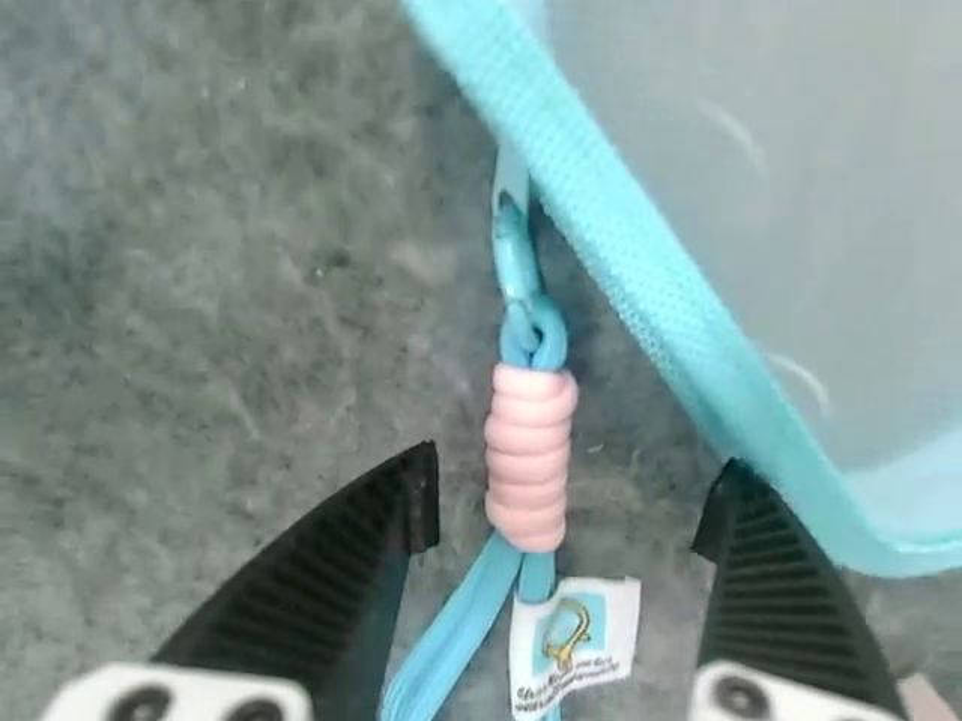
The breadth of the pink bead seen at (529, 455) is about 0.015 meters.
Looking through the camera, the small white tag seen at (570, 639) is about 0.149 meters away.
A string stretched from the small white tag seen at (570, 639) to the pink bead seen at (529, 455) would measure 0.053 meters.
